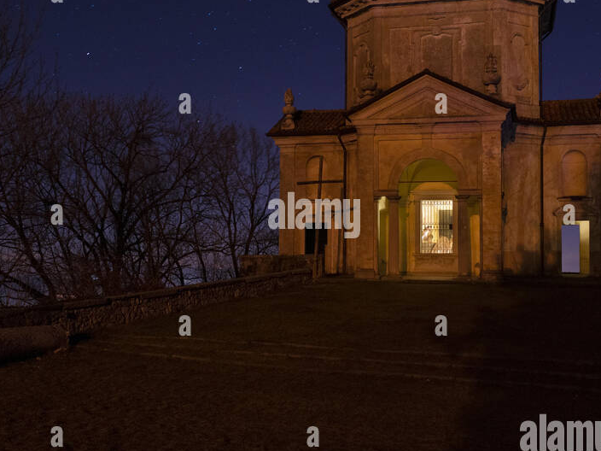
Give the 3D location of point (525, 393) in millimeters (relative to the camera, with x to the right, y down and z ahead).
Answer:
(3160, 2357, 9500)

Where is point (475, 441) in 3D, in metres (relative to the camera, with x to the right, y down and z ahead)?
(1.87, 2.31, 7.23)

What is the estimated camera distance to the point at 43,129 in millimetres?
21818

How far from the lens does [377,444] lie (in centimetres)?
703

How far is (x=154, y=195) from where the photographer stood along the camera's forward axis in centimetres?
3124

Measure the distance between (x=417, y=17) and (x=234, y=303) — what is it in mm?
15748

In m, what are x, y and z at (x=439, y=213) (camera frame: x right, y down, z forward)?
(5.56, -0.48, 27.46)

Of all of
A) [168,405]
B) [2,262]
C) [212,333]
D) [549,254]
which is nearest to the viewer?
[168,405]

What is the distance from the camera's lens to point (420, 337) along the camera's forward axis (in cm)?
1288

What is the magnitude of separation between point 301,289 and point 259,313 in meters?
4.95

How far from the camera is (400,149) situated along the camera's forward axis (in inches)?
953

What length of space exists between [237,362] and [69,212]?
19078mm

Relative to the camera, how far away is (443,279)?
2349 cm

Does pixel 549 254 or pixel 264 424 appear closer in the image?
pixel 264 424

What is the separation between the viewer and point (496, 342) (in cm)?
1218

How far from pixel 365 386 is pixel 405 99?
1574 centimetres

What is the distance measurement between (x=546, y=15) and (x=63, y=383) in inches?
1059

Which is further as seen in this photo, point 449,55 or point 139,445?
point 449,55

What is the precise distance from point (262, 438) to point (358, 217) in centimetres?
1860

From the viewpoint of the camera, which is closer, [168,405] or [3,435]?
[3,435]

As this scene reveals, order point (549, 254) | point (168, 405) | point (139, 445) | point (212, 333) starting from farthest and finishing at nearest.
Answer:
point (549, 254), point (212, 333), point (168, 405), point (139, 445)

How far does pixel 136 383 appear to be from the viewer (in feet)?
33.7

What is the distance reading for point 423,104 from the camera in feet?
78.3
